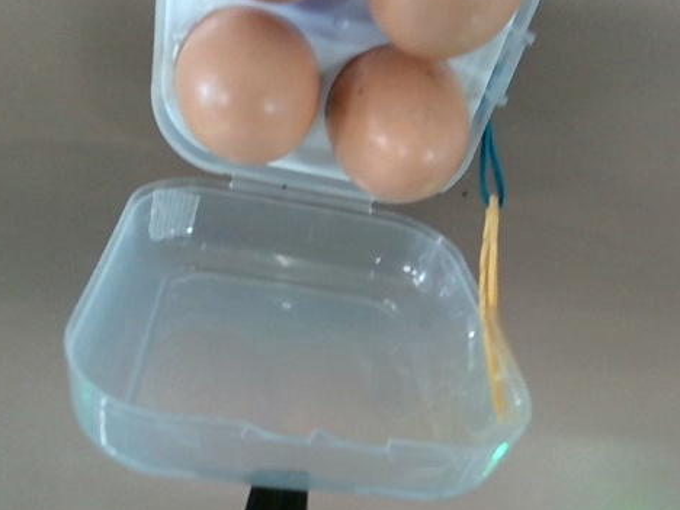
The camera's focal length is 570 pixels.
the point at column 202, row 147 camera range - 16.9 cm.
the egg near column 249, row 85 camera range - 15.3 cm.
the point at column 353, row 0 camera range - 15.8 cm.
